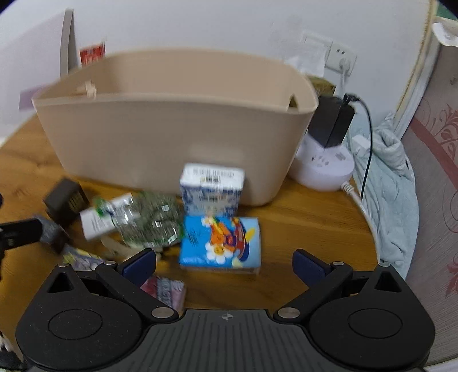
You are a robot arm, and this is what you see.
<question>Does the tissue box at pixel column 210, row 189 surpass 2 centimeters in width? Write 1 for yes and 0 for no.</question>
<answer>1</answer>
